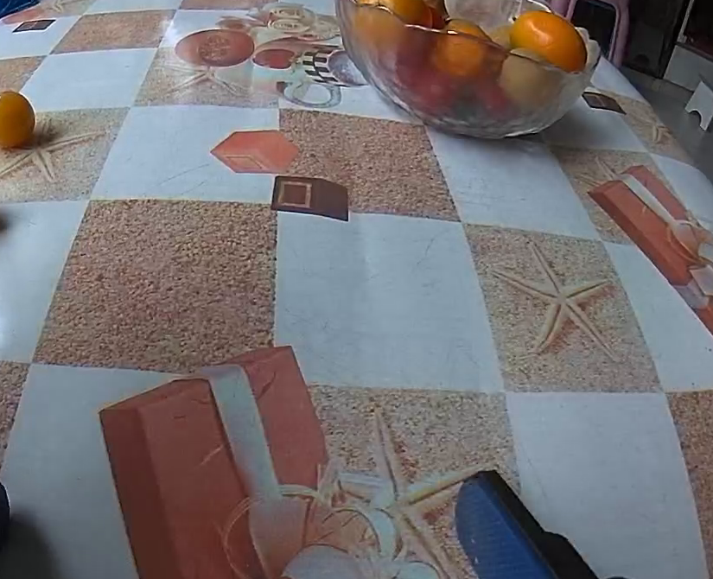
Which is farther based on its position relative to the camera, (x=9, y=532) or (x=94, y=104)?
(x=94, y=104)

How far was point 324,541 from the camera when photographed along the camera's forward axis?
106 millimetres

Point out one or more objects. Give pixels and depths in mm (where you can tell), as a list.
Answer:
- tablecloth (373, 257): 165 mm
- glass bowl (468, 102)

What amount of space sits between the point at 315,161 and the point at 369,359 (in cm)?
8.7

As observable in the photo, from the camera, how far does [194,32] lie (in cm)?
26.6

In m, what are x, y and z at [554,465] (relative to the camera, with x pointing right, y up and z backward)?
(0.054, -0.044, -0.128)

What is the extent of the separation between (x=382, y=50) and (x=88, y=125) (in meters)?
0.123

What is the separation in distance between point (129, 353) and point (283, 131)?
0.377ft

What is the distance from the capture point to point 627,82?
0.316 meters

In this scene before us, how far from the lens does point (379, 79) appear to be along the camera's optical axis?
0.694 feet

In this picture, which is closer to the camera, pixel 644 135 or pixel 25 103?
pixel 25 103

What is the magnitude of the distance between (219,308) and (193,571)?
0.232ft

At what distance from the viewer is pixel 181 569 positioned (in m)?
0.095

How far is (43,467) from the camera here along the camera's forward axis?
0.332ft

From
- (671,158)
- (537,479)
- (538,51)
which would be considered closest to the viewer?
(537,479)

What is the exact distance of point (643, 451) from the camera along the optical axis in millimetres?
135

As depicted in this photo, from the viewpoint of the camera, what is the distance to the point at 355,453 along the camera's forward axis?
0.397 feet

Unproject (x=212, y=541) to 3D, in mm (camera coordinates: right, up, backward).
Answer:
(-29, -53, -100)
